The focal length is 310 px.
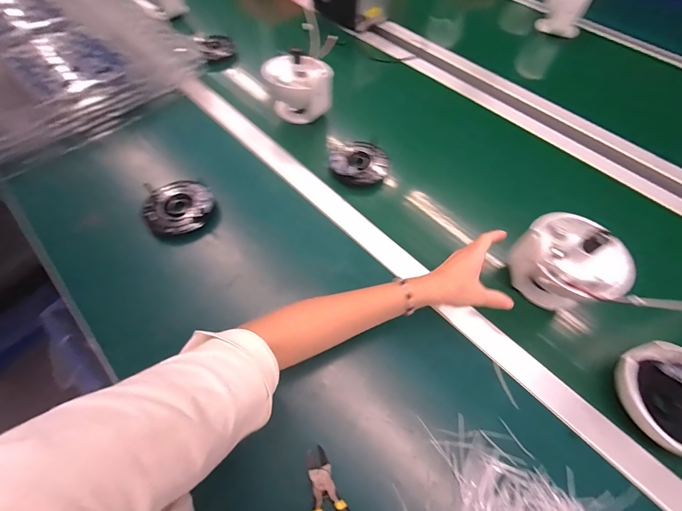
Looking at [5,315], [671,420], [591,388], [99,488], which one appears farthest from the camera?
[5,315]

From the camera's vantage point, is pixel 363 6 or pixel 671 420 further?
pixel 363 6

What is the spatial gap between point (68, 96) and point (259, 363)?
0.60 metres

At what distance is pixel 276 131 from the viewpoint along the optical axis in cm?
68.0

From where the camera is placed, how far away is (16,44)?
630 mm

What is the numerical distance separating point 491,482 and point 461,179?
2.965 feet

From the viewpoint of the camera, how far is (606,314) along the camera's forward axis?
2.771 ft

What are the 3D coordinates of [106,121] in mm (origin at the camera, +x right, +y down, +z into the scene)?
(-432, -247, 578)

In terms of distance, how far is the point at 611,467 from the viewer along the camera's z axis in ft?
1.12

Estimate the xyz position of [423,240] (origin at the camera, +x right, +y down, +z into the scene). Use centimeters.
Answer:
(13.9, -2.6, 53.2)

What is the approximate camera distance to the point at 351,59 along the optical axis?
0.88 metres

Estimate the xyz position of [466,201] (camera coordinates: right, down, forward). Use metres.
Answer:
(0.424, -0.182, 1.057)

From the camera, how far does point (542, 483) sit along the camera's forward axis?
0.33 m

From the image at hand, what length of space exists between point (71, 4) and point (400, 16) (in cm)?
132.6

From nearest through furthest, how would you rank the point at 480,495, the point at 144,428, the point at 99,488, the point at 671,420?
the point at 99,488, the point at 144,428, the point at 480,495, the point at 671,420

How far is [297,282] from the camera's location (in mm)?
454

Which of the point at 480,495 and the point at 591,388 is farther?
the point at 591,388

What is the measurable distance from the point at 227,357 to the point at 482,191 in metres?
0.99

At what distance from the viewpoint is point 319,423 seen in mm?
346

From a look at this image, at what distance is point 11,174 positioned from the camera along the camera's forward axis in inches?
20.24

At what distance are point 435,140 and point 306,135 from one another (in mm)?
553

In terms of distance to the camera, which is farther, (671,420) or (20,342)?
(20,342)

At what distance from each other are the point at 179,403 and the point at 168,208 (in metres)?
0.37
